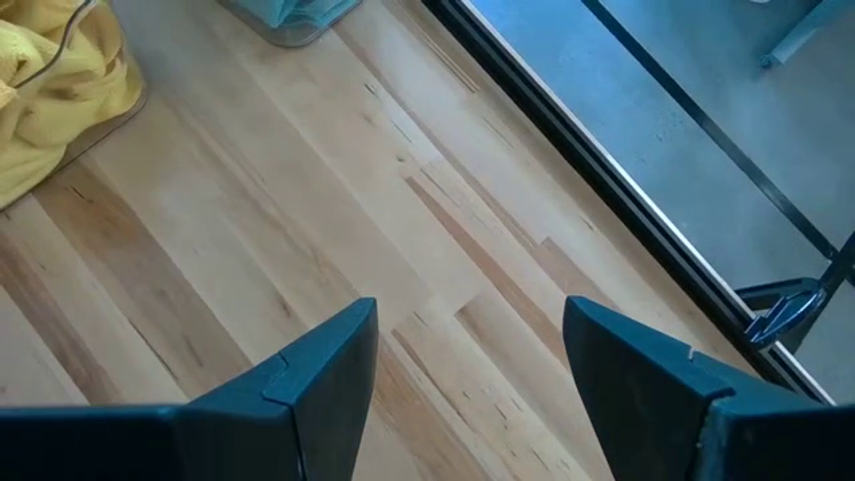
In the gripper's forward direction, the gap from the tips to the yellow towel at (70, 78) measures 0.20 metres.
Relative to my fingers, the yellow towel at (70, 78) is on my left.
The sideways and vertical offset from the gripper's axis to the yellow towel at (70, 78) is 0.24 metres left and 0.06 metres up.
